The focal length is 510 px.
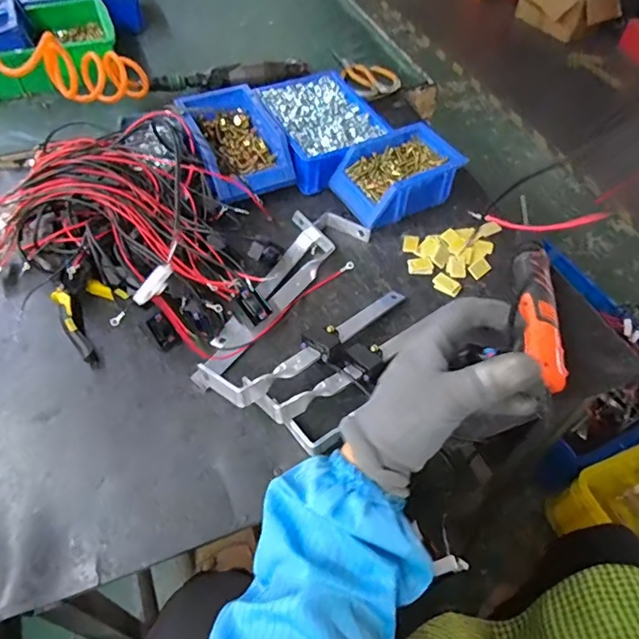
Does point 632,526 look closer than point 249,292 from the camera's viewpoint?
No

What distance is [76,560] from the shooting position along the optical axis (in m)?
0.428

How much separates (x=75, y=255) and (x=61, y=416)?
175mm

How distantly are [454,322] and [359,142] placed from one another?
1.433ft

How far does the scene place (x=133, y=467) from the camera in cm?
48.6

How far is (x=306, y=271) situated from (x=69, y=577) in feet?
1.283

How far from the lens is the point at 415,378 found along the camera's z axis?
34.0 cm

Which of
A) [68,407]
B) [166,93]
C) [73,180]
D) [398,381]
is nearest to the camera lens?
[398,381]

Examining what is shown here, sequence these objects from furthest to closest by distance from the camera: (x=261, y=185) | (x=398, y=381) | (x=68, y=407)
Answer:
(x=261, y=185)
(x=68, y=407)
(x=398, y=381)

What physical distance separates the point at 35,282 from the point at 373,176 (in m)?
0.453

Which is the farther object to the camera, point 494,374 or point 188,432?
point 188,432

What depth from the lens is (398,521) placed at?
324 millimetres

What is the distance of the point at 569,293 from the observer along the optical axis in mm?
619

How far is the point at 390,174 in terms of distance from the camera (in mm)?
694

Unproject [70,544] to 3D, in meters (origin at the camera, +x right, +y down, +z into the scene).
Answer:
(-0.214, 0.194, 0.437)

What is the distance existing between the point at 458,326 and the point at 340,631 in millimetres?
205

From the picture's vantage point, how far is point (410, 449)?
1.076 feet

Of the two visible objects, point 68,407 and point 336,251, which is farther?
point 336,251

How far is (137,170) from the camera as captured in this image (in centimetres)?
61.1

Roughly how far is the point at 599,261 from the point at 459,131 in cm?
99.0

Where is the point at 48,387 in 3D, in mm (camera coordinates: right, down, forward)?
(-283, 71, 530)

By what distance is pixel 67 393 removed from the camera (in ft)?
1.729

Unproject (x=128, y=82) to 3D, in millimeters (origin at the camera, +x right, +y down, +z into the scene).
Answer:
(-291, -360, 771)
